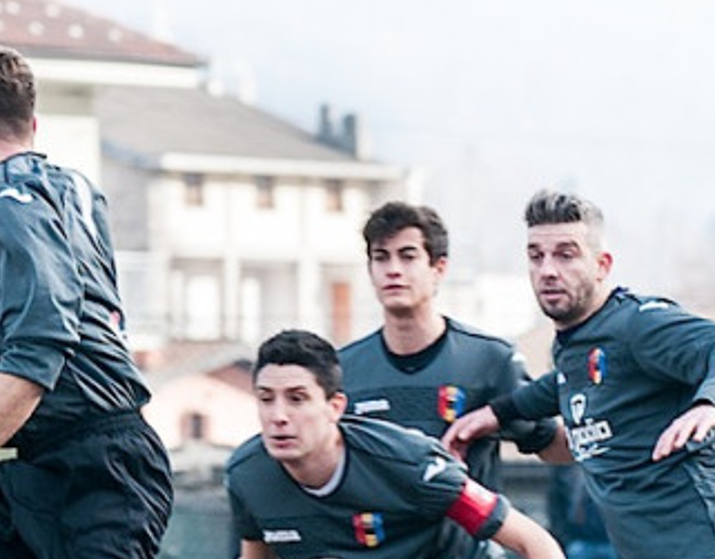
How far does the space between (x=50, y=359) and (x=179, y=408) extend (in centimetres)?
6253

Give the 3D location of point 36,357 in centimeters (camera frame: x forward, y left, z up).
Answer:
(1244, 74, -18)

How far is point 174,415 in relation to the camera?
74066 mm

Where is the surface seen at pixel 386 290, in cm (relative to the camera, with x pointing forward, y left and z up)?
(1518, -8, -3)

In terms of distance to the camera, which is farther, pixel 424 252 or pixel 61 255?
pixel 424 252

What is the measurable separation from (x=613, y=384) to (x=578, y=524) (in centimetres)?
1546

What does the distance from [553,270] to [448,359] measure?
106 centimetres

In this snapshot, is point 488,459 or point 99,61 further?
point 99,61

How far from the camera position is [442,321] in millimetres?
15714

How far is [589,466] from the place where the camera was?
582 inches

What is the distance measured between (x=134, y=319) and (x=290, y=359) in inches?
2094

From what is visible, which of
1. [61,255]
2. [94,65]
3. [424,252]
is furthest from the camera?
[94,65]

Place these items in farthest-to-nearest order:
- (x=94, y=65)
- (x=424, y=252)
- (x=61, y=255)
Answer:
1. (x=94, y=65)
2. (x=424, y=252)
3. (x=61, y=255)

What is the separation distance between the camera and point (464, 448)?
15.1 meters

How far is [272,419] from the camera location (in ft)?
44.2

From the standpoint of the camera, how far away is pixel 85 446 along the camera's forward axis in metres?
13.0

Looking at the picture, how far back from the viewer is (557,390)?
14871 mm

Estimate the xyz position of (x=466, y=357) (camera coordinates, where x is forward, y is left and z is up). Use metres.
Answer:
(15.51, -0.32, -0.23)

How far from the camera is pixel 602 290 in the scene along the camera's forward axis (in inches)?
579

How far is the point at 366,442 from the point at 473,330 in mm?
2134

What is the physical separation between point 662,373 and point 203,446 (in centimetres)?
3282

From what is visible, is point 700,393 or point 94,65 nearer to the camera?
point 700,393

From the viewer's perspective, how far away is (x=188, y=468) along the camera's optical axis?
37.6 metres
